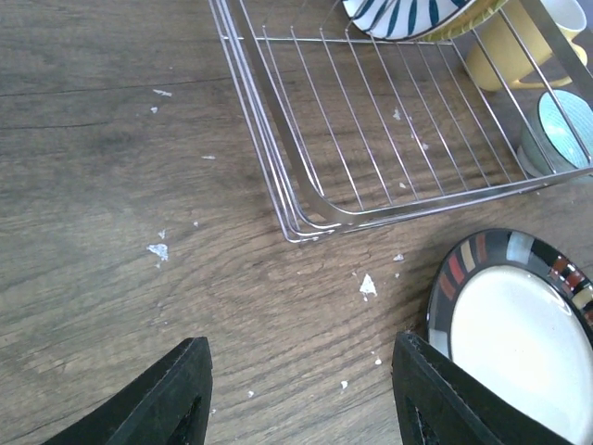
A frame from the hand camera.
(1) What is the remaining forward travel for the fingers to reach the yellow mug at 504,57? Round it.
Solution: Around 37 cm
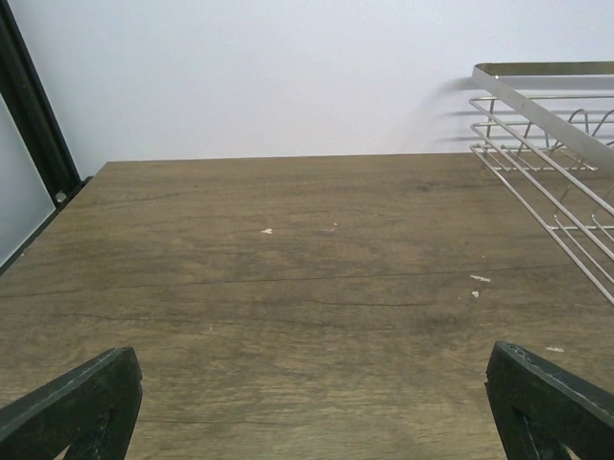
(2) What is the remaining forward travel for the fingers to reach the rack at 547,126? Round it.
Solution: Around 20 cm
